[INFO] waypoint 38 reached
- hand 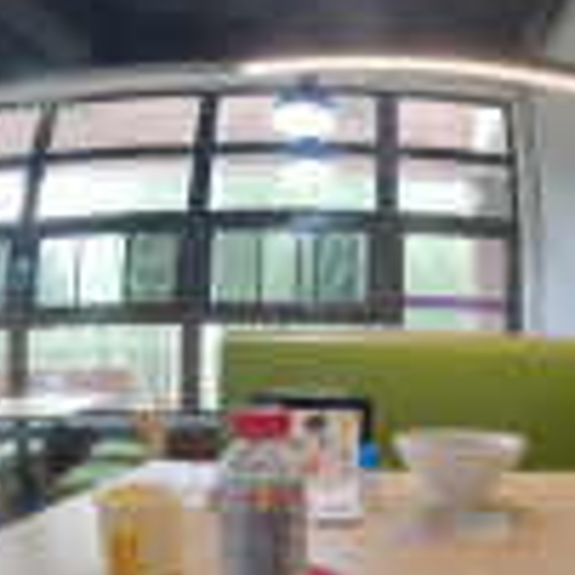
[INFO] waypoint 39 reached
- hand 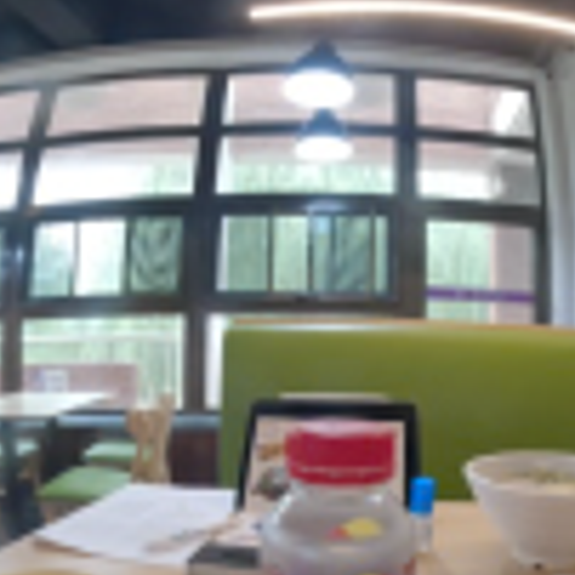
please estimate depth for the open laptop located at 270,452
0.67 m.
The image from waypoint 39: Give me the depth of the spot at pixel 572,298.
2.67 m.
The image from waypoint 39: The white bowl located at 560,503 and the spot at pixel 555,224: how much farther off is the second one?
2.54 m.
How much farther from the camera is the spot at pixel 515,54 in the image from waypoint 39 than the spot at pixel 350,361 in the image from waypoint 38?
1.52 m.
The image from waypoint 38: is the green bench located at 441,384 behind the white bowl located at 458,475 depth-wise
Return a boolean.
True
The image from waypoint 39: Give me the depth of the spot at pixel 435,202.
3.17 m.
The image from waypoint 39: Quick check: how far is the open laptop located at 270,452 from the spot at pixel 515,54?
3.42 m.
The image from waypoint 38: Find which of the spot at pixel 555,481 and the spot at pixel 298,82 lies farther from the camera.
The spot at pixel 298,82.
